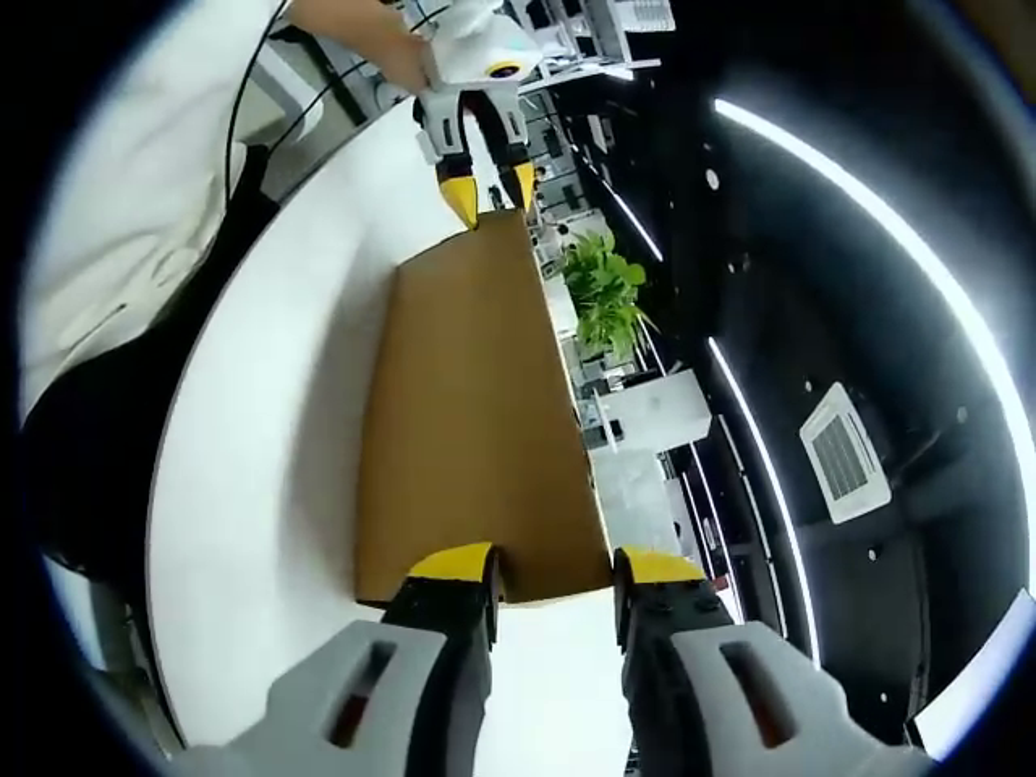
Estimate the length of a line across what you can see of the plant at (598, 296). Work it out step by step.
Real size ~ 17.5 cm
Edge pixels: (573, 303), (638, 287)
Size in pixels = sqrt((638 - 573)**2 + (303 - 287)**2) = 67 px
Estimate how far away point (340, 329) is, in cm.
19.8
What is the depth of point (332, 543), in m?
0.139
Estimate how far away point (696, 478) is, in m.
5.428
